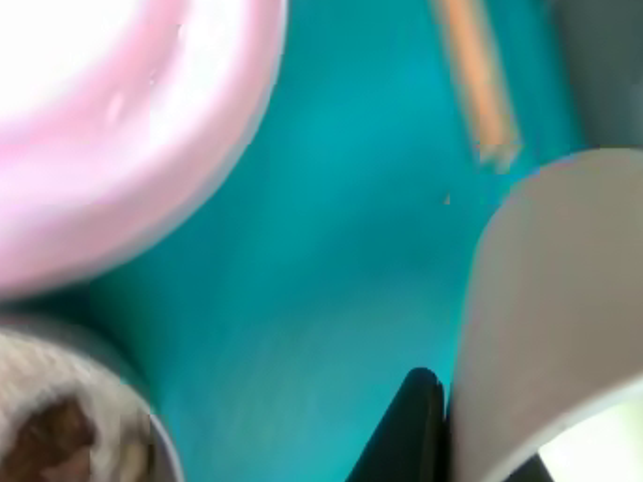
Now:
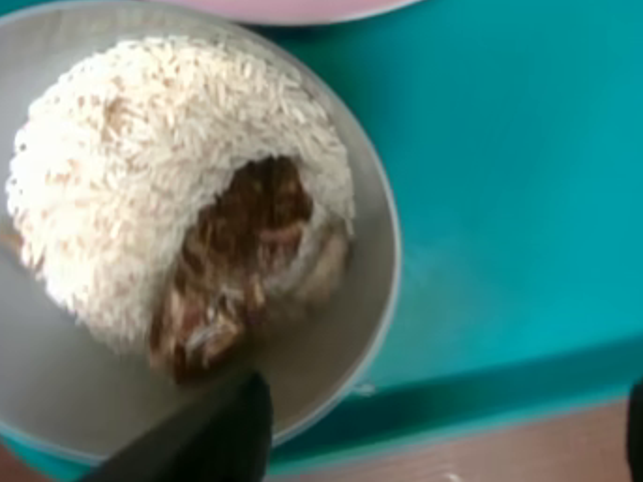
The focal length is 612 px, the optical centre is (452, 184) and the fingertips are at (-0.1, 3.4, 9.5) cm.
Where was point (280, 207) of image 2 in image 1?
[62, 443]
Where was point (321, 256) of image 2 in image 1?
[122, 465]
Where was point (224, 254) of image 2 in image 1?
out of view
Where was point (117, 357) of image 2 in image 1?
out of view
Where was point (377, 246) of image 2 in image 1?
out of view
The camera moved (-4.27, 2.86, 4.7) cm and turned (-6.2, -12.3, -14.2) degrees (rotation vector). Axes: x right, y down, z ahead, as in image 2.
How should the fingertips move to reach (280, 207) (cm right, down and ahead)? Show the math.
Match in image 1: (62, 443)
Lens distortion: too large to triangulate
Depth ≈ 16.4 cm
Right of the camera = (x - centre x) · depth / focal length = (280 - 452) · 16.4 / 612 = -4.6 cm
Down from the camera = (y - centre y) · depth / focal length = (207 - 184) · 16.4 / 612 = 0.6 cm
From the fingertips = (right, down, depth) - fingertips = (-4.6, 0.6, 16.4) - (-0.1, 3.4, 9.5) = (-4.5, -2.8, 6.9) cm
Between the fingers? no
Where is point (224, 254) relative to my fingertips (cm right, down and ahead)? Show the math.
Match in image 1: out of view, so can't triangulate
Depth ≈ 16.6 cm
Right of the camera = (x - centre x) · depth / focal length = (224 - 452) · 16.6 / 612 = -6.2 cm
Down from the camera = (y - centre y) · depth / focal length = (254 - 184) · 16.6 / 612 = 1.9 cm
From the fingertips = (right, down, depth) - fingertips = (-6.2, 1.9, 16.6) - (-0.1, 3.4, 9.5) = (-6.1, -1.5, 7.1) cm
Between the fingers? no
